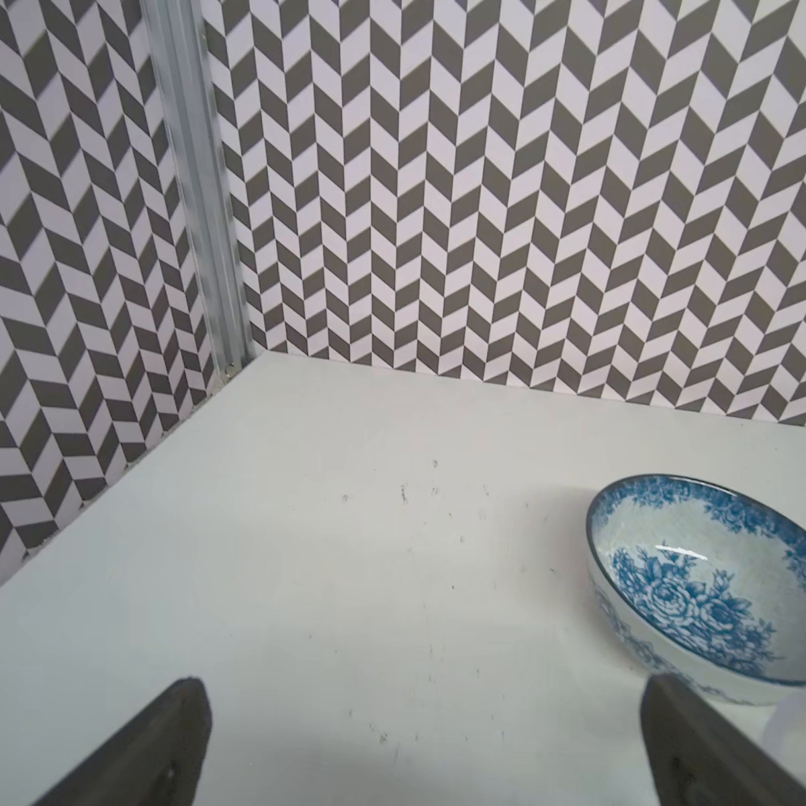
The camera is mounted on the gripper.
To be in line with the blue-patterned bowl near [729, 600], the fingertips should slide 18.1cm to the right.
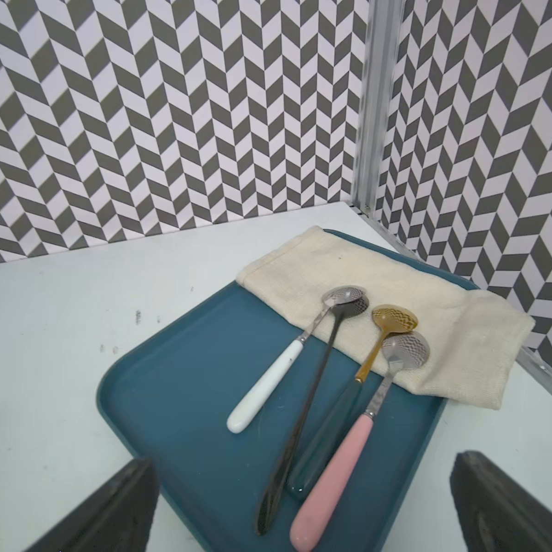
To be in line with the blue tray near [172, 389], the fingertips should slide 8.8cm to the left.
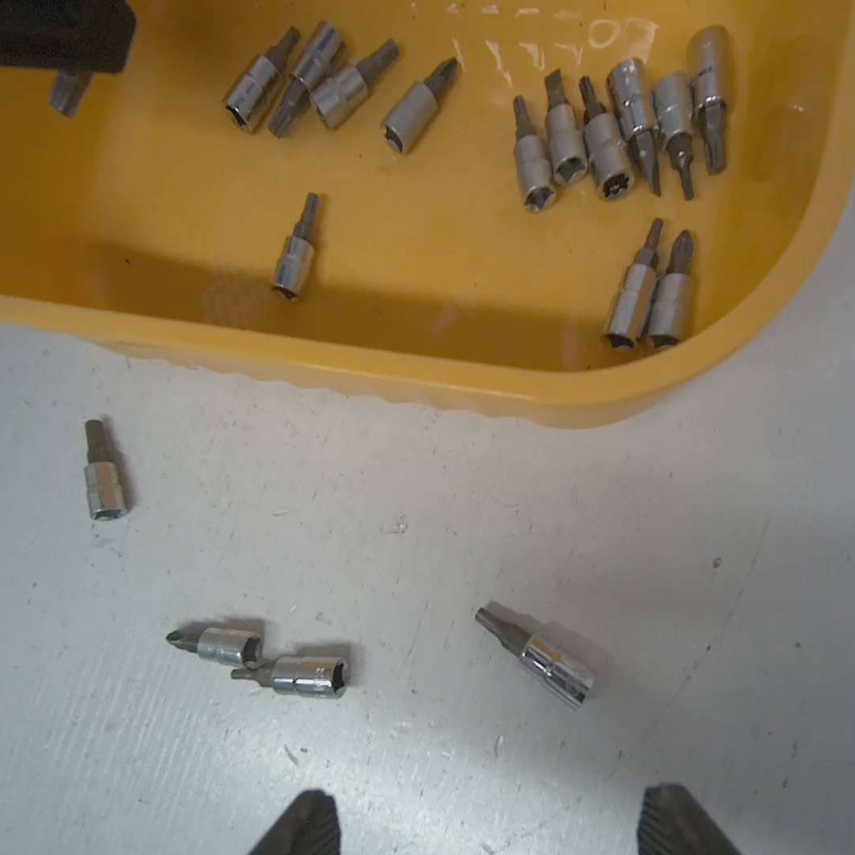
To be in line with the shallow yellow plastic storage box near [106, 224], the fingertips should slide 13.0cm to the left.
